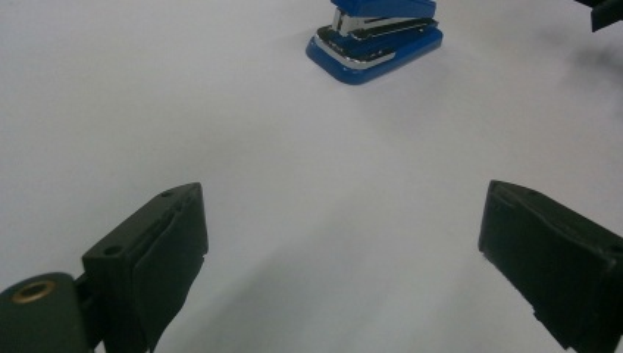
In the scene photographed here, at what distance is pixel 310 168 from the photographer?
18.3cm

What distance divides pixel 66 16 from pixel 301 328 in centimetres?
27.3

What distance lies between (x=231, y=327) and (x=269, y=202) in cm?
6.2

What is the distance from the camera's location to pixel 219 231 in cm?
15.0

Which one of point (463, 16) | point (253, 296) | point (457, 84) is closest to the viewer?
point (253, 296)

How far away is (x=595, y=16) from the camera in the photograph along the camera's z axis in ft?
1.03

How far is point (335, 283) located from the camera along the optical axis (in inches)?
5.68

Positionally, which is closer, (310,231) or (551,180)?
(310,231)

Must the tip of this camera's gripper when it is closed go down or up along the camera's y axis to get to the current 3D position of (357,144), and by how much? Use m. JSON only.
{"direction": "up", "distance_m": 0.028}

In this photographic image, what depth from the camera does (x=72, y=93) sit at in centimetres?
18.9

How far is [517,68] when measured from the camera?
0.30 meters

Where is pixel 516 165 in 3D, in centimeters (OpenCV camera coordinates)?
(14.0, -0.8, 21.6)

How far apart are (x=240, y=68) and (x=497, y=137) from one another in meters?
0.19

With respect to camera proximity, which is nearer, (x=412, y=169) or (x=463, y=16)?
(x=412, y=169)

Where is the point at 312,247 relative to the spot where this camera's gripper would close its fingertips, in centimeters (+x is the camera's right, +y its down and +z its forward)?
(-0.9, 2.7, 4.0)

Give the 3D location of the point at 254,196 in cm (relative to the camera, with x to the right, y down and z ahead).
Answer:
(-2.9, 1.0, 16.6)

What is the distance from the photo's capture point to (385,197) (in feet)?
0.59

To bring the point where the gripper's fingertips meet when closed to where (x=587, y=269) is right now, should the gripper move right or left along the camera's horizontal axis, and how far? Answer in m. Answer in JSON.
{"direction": "right", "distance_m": 0.044}

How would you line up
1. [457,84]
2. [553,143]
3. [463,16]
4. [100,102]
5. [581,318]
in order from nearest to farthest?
[581,318], [100,102], [553,143], [457,84], [463,16]

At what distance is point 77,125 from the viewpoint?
0.572 ft

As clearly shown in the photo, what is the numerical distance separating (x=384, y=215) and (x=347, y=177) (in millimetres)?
30

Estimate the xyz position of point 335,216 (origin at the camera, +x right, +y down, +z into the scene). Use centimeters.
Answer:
(1.2, 2.1, 16.6)

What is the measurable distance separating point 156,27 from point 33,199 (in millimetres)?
160

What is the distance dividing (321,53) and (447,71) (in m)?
0.12

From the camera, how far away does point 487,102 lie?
258mm

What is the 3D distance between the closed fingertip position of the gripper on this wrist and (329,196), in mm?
60

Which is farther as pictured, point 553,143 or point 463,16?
point 463,16
